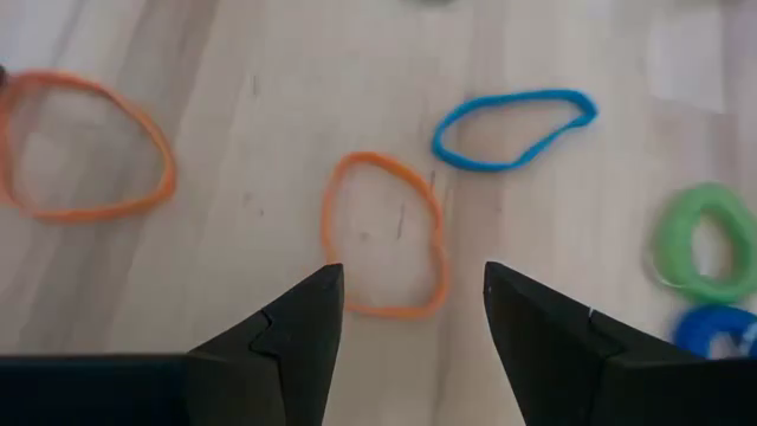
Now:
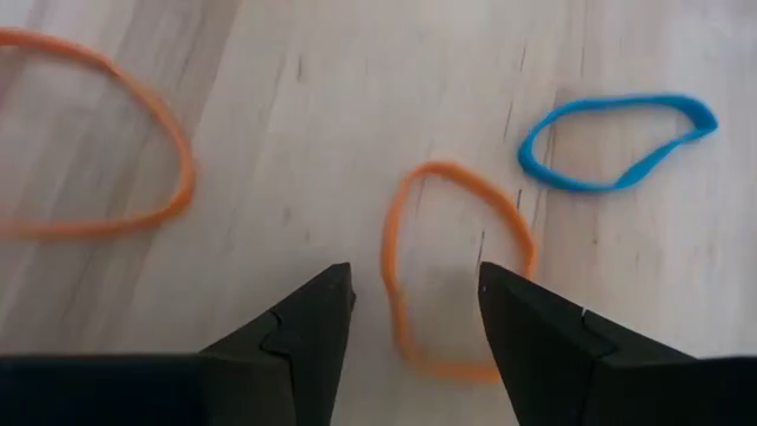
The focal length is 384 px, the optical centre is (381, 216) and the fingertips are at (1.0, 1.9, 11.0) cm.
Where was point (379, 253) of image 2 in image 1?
[319, 226]
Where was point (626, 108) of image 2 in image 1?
[522, 102]
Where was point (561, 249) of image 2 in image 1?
[468, 216]
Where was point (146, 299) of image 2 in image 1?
[138, 273]
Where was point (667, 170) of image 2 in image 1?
[559, 151]
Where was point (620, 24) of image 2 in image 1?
[517, 36]
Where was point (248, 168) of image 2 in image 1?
[216, 165]
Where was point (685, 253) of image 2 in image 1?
[573, 215]
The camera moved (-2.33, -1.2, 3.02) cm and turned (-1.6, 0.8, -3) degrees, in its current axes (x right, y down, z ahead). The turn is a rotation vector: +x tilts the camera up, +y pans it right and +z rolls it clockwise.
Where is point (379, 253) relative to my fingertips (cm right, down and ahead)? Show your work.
Match in image 1: (319, 226)
Lens distortion: small
Without the rotation = (319, 226) rotated by (1.6, -0.8, 3) degrees = (313, 212)
Parallax in x = 313 - 379 = -66 px
Pixels from centre = 313 - 381 = -68 px
Depth = (focal length · move right - pixels from centre · move ahead) / parallax = (384 · (-2.33) - (-68) · 3.02) / (-66) = (-894.72 - (-205.36)) / (-66) = -689.36 / (-66) = 10.4 cm
Right of the camera = (x - centre x) · depth / focal length = (379 - 381) · 10.4 / 384 = -0.1 cm
Down from the camera = (y - centre y) · depth / focal length = (253 - 216) · 10.4 / 384 = 1.0 cm
From the fingertips = (right, down, depth) - fingertips = (-0.1, 1.0, 10.4) - (1.0, 1.9, 11.0) = (-1.1, -0.9, -0.6) cm
Would closing now pinch that exact spot? yes
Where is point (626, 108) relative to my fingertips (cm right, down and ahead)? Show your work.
Match in image 1: (522, 102)
Lens distortion: small
Without the rotation = (522, 102) rotated by (1.6, -0.8, 3) degrees = (523, 98)
Parallax in x = 523 - 626 = -103 px
Pixels from centre = 523 - 381 = 142 px
Depth = (focal length · move right - pixels from centre · move ahead) / parallax = (384 · (-2.33) - 142 · 3.02) / (-103) = (-894.72 - 428.84) / (-103) = -1323.56 / (-103) = 12.9 cm
Right of the camera = (x - centre x) · depth / focal length = (626 - 381) · 12.9 / 384 = 8.2 cm
Down from the camera = (y - centre y) · depth / focal length = (108 - 216) · 12.9 / 384 = -3.6 cm
From the fingertips = (right, down, depth) - fingertips = (8.2, -3.6, 12.9) - (1.0, 1.9, 11.0) = (7.2, -5.5, 1.9) cm
Would closing now pinch that exact spot? no
